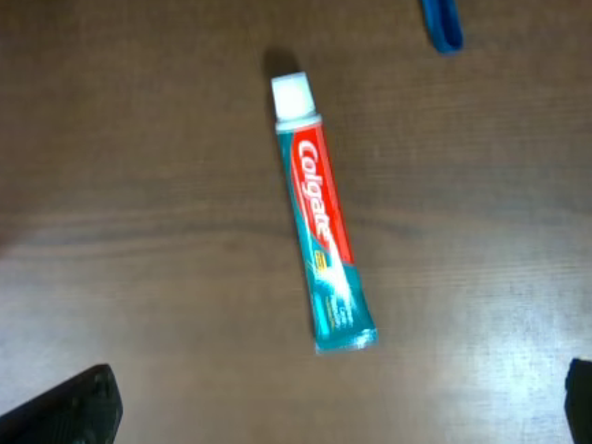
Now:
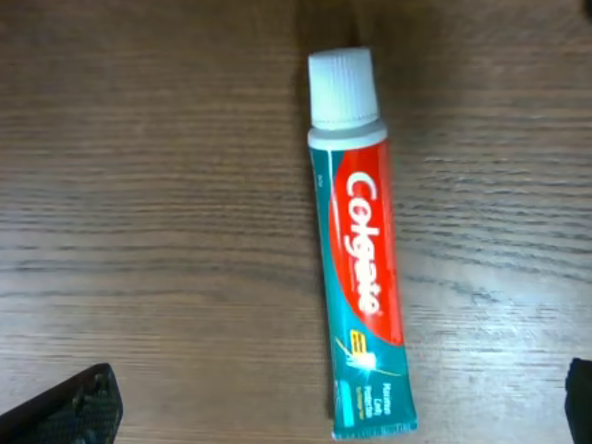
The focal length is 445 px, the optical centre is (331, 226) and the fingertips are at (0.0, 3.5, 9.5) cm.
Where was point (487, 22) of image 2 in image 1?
[375, 54]
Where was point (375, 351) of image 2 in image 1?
[333, 266]
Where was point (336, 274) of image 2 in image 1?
[300, 210]
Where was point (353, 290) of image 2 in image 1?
[312, 220]
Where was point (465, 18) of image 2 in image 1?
[362, 53]
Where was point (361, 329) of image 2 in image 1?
[321, 249]
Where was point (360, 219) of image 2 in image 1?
[309, 171]
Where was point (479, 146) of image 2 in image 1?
[385, 126]
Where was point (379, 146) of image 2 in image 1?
[316, 125]
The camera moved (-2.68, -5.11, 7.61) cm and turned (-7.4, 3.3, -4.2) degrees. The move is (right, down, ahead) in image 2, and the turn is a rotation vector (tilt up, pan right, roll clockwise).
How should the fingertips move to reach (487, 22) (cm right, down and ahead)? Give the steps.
Same point in image 1: (375, 54)
Lens distortion: small
With the camera's turn undone = (375, 54) rotated by (7.4, -3.3, 4.2) degrees = (366, -12)
Shift in x = 366 - 487 = -121 px
Pixels from centre = 366 - 331 = 35 px
Depth = (focal length * move right - pixels from centre * move ahead) / shift = (445 * (-2.68) - 35 * 7.61) / (-121) = (-1192.6 - 266.35) / (-121) = -1458.95 / (-121) = 12.1 cm
Right of the camera = (x - centre x) * depth / focal length = (487 - 331) * 12.1 / 445 = 4.2 cm
Down from the camera = (y - centre y) * depth / focal length = (22 - 226) * 12.1 / 445 = -5.5 cm
From the fingertips = (right, down, depth) - fingertips = (4.2, -5.5, 12.1) - (0.0, 3.5, 9.5) = (4.2, -9.0, 2.6) cm
Would closing now pinch that exact spot? no
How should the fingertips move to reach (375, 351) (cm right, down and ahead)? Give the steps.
Same point in image 1: (333, 266)
Lens distortion: small
With the camera's turn undone = (333, 266) rotated by (7.4, -3.3, 4.2) degrees = (307, 208)
Shift in y = 208 - 351 = -143 px
Pixels from centre = 208 - 226 = -18 px
Depth = (focal length * move down - pixels from centre * move ahead) / shift = (445 * (-5.11) - (-18) * 7.61) / (-143) = (-2273.95 - (-136.98)) / (-143) = -2136.97 / (-143) = 14.9 cm
Right of the camera = (x - centre x) * depth / focal length = (375 - 331) * 14.9 / 445 = 1.5 cm
Down from the camera = (y - centre y) * depth / focal length = (351 - 226) * 14.9 / 445 = 4.2 cm
From the fingertips = (right, down, depth) - fingertips = (1.5, 4.2, 14.9) - (0.0, 3.5, 9.5) = (1.5, 0.7, 5.4) cm
Would closing now pinch that exact spot? no
